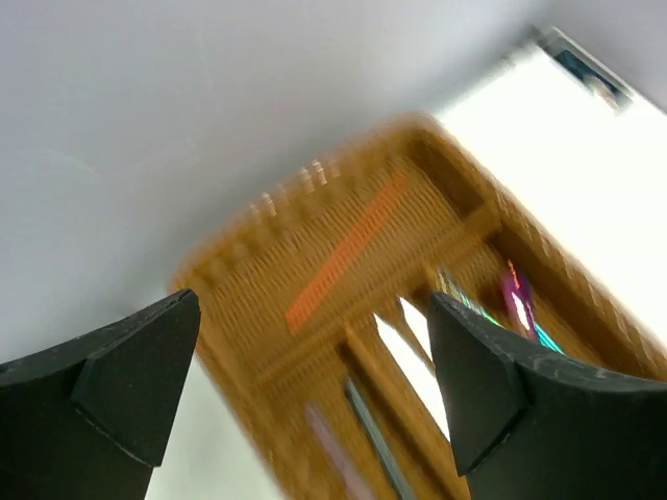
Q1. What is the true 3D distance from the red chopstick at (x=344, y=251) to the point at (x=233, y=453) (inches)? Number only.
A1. 8.1

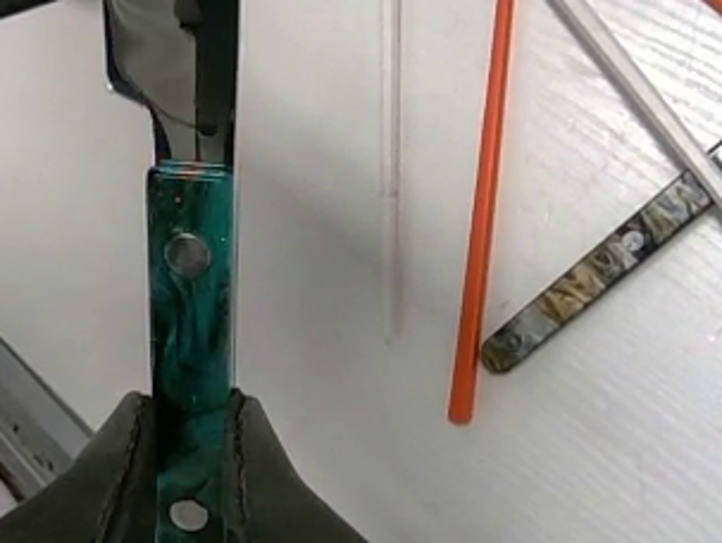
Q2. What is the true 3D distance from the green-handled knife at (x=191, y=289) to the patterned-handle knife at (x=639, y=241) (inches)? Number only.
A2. 7.5

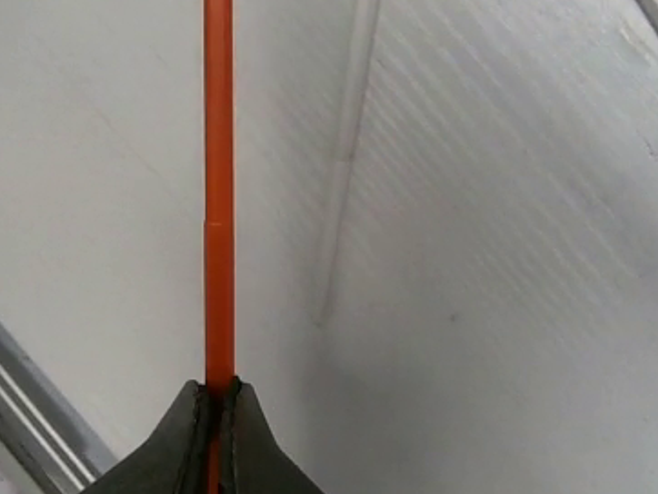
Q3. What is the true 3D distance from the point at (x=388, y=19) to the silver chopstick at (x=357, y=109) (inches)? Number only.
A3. 0.9

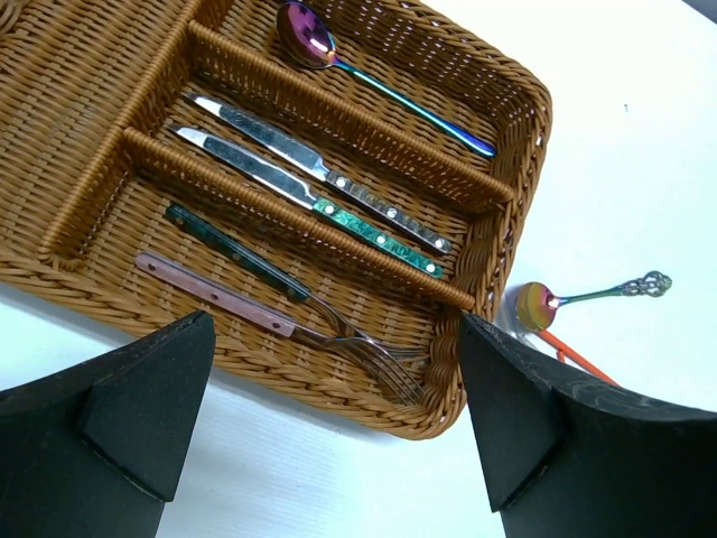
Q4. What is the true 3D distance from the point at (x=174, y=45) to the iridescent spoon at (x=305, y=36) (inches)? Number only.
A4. 4.0

